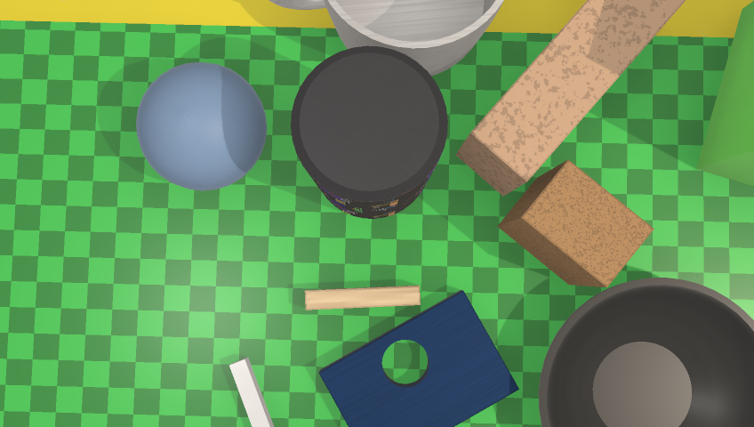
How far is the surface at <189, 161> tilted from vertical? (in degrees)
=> approx. 50 degrees
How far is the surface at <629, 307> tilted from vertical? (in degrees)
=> approx. 52 degrees
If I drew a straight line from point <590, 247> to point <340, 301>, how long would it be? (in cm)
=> approx. 14 cm
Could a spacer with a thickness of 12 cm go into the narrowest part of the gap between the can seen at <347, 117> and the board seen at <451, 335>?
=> no
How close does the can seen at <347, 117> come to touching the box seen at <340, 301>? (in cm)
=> approx. 4 cm
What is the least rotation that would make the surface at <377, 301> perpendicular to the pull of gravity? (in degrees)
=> approx. 2 degrees
